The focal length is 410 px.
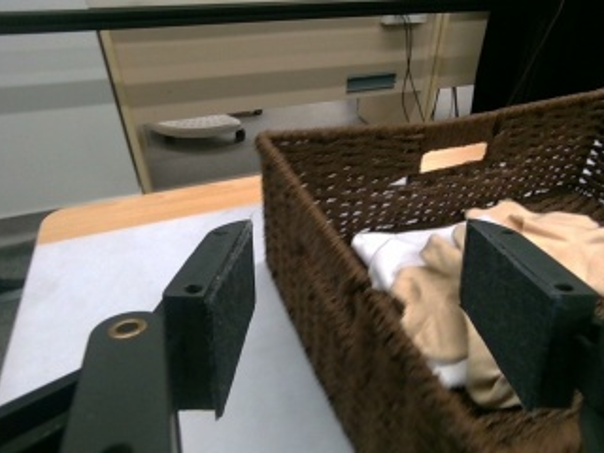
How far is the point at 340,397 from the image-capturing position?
0.780 ft

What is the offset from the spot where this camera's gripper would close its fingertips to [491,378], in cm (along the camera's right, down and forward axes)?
(9.6, 8.1, 12.0)

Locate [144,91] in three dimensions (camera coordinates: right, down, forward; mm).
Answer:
(-513, -441, 1353)

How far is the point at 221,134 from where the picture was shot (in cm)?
194.6

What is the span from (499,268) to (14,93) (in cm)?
146.0

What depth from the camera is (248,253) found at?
0.095 meters

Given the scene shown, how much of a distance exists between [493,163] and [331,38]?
4.008 feet

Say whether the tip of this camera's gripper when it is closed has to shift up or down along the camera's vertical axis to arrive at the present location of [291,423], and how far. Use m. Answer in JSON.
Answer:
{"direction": "down", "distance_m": 0.113}

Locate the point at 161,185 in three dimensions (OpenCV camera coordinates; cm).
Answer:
(-56.7, -16.4, 167.8)

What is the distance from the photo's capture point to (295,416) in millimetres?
254

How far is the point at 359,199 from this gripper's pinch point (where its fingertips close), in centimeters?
25.9

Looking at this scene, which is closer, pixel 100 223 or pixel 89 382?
pixel 89 382

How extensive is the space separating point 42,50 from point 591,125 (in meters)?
1.325

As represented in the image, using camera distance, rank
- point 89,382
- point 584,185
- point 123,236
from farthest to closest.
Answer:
point 584,185 > point 123,236 > point 89,382

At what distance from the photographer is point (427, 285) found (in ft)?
0.954

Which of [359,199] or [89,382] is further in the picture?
[359,199]

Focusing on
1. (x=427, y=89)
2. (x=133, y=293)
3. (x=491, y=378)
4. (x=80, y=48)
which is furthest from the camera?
(x=427, y=89)

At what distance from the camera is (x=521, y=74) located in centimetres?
144.5

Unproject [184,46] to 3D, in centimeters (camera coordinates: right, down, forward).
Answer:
(-37.6, -57.7, 132.0)

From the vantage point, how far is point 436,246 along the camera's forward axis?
0.294 metres

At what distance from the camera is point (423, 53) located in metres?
1.617

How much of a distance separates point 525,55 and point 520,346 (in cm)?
167.8

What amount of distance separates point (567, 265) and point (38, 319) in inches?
17.08

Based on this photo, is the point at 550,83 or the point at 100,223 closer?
the point at 100,223

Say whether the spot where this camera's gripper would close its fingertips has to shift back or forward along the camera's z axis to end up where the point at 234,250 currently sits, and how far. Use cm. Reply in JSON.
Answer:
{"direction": "back", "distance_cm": 2.5}

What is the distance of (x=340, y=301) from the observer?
0.196m

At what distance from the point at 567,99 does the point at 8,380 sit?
52.7 cm
